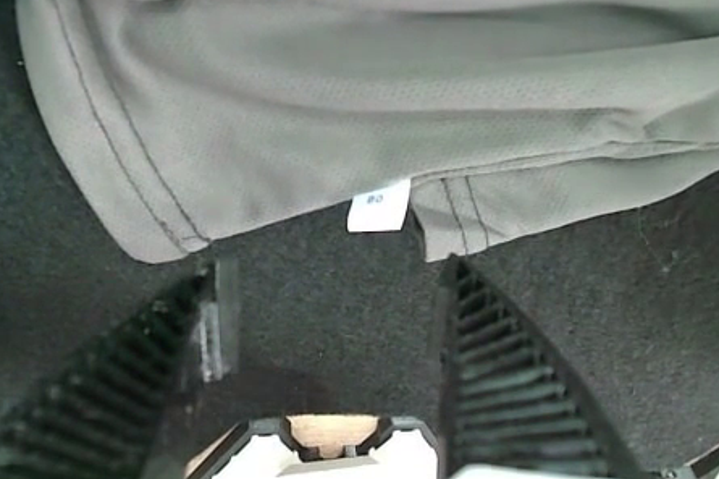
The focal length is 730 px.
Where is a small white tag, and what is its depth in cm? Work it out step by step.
Pixel: (375, 207)
Edge pixels: (351, 205), (406, 205)
Apparent span = 406 − 351 = 55 px
Actual span ≈ 1.4 cm
Distance from the camera = focal length × actual span ÷ apparent span = 730 × 1.4 ÷ 55 = 18.6 cm
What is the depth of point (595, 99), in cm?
15.7
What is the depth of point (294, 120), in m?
0.172
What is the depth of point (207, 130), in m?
0.174
